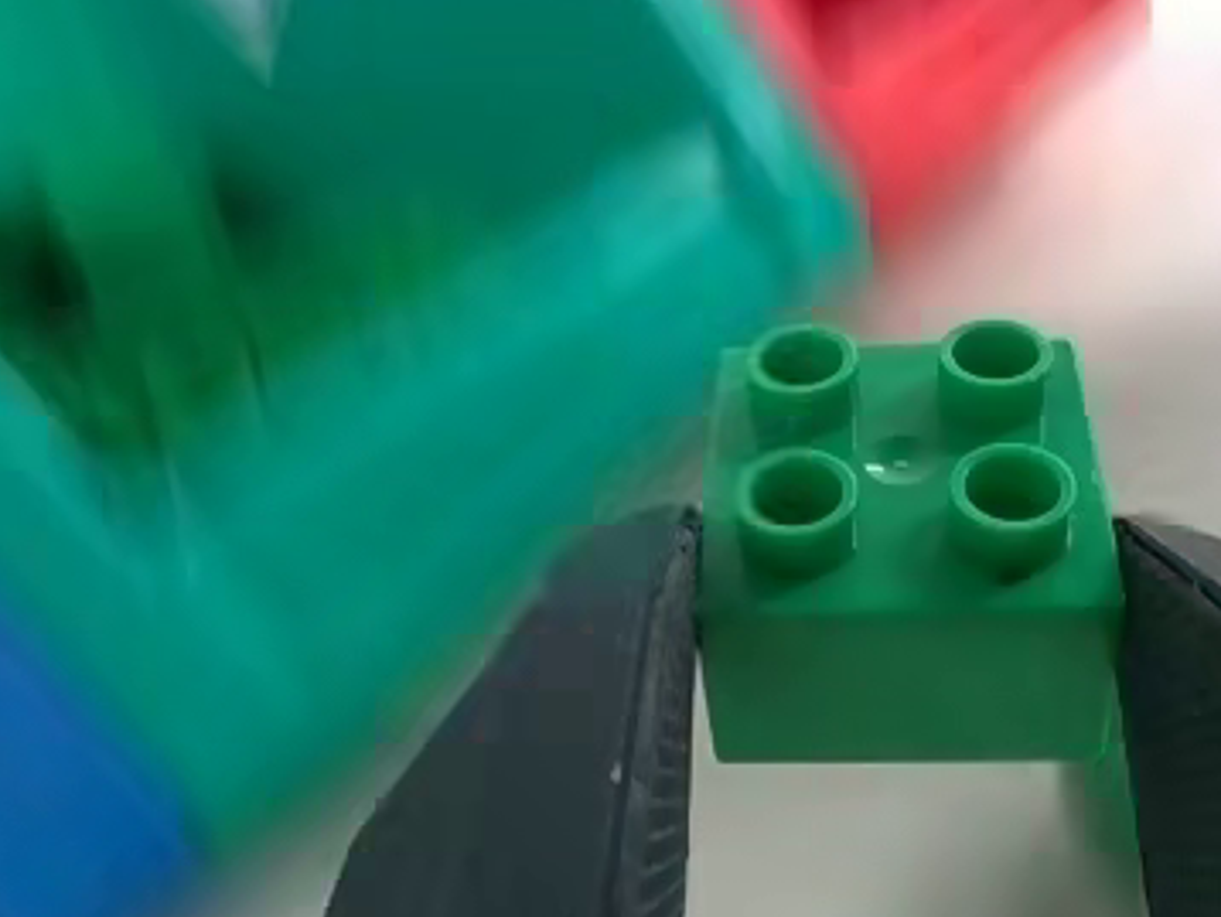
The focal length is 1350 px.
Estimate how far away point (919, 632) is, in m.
0.100
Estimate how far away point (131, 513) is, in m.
0.122
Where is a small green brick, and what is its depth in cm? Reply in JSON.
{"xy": [915, 581], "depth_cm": 10.1}
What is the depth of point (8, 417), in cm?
11.7
